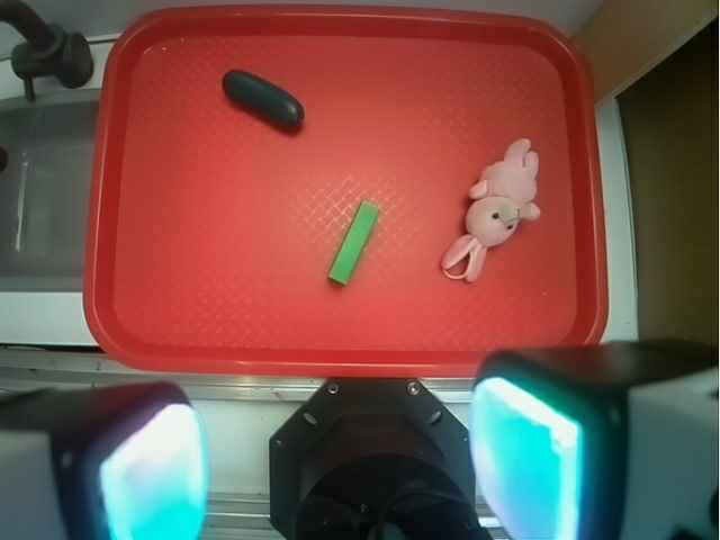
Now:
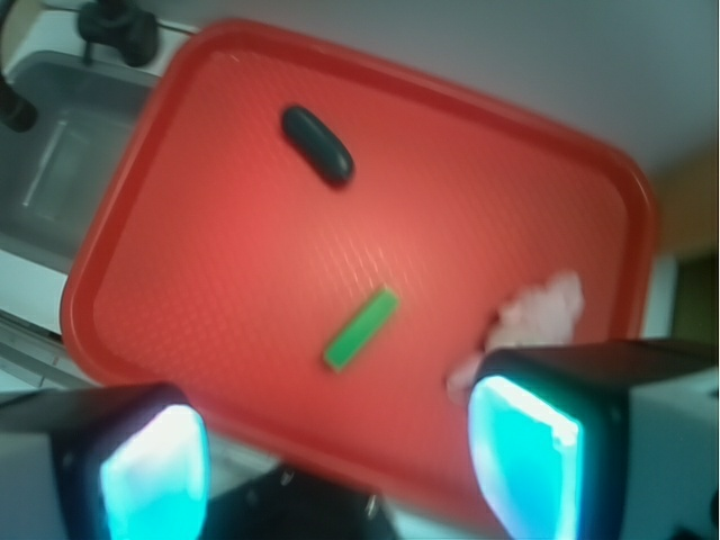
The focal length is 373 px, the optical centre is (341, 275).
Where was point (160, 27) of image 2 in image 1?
[90, 44]
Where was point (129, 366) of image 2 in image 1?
[165, 347]
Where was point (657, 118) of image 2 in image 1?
out of view
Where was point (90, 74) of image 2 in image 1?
[38, 108]
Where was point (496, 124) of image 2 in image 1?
[417, 31]
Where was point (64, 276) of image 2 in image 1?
[79, 293]
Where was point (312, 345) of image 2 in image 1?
[317, 276]
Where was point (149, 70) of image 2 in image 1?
[89, 85]
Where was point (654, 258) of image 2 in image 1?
[594, 105]
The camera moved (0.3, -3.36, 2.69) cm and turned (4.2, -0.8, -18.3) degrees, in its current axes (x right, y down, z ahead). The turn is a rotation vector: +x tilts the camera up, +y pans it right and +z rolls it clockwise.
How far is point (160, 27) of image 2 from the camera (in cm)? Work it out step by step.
Match in image 1: (90, 44)
Lens distortion: too large to triangulate
Estimated depth ≈ 30.1 cm
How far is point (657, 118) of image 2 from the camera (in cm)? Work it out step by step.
Match in image 1: out of view, so can't triangulate
Estimated depth ≈ 25.4 cm
